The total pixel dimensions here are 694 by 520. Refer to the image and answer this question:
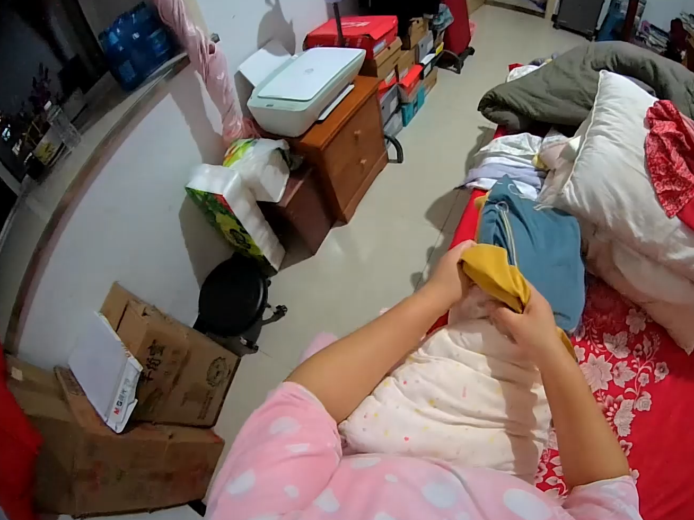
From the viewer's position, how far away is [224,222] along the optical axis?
113.7 cm

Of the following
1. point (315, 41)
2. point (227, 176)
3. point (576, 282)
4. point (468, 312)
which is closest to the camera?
point (468, 312)

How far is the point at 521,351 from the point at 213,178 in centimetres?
99.2

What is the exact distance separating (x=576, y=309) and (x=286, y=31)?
1432mm

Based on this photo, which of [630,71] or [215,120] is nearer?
[630,71]

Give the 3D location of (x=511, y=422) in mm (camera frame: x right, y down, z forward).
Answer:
(239, 251, 402)

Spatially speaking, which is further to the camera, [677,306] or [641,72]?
[641,72]

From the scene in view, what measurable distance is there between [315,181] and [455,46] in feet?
4.902

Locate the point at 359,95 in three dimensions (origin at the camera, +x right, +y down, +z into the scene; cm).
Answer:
(2.1, -63.8, 115.6)

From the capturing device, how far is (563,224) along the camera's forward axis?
49.2 centimetres

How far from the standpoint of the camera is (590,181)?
1.541ft

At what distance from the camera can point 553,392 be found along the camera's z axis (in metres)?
0.324

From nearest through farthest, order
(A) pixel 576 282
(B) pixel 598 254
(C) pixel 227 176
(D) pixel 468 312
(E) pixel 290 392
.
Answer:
(E) pixel 290 392, (D) pixel 468 312, (A) pixel 576 282, (B) pixel 598 254, (C) pixel 227 176

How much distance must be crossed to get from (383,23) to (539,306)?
1291 mm

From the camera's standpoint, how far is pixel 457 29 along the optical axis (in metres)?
1.698

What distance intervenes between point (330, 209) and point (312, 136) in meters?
0.341

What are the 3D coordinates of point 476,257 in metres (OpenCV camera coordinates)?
(0.171, -0.004, 0.408)

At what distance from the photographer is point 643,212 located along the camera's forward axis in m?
0.424

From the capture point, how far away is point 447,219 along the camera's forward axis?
1.361m

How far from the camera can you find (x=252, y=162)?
3.281 feet

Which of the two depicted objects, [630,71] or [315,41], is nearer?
[630,71]

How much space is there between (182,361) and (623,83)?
1513 millimetres

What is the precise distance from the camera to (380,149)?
1.480 m
